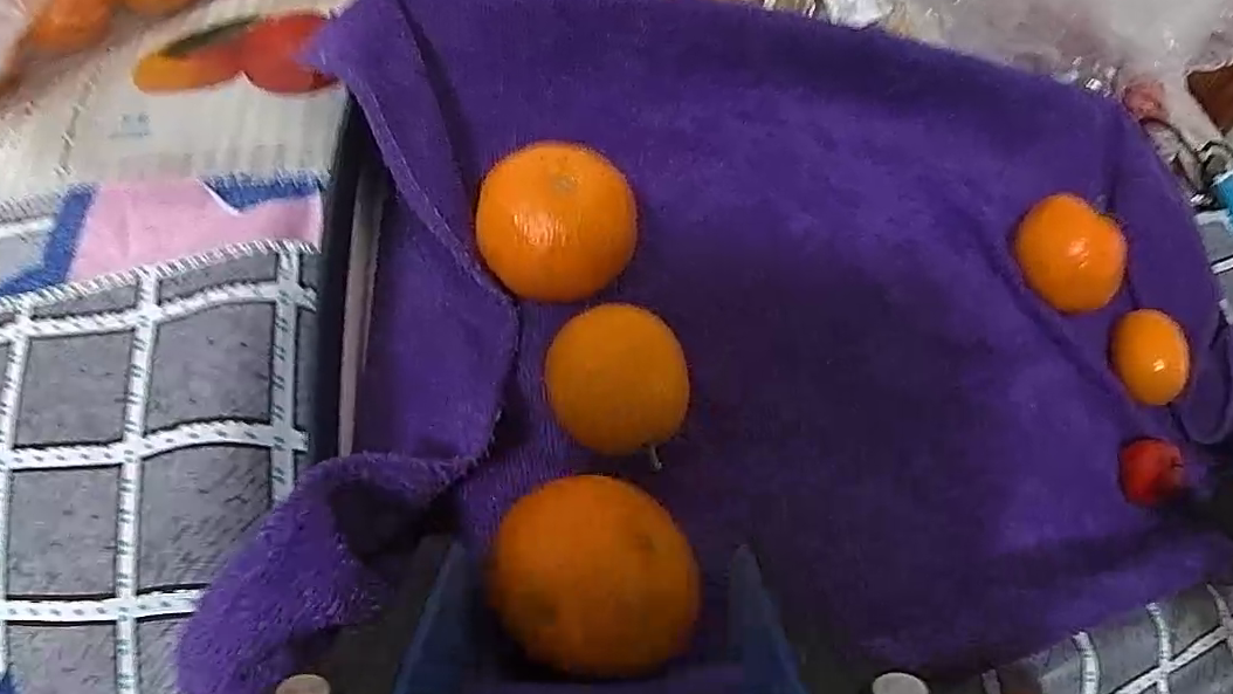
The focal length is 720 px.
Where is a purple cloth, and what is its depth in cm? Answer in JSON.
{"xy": [907, 433], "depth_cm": 18.8}
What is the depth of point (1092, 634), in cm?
17.0
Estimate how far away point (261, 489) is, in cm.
14.6
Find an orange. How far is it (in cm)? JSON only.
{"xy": [596, 585], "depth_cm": 12.1}
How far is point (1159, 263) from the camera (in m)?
0.234
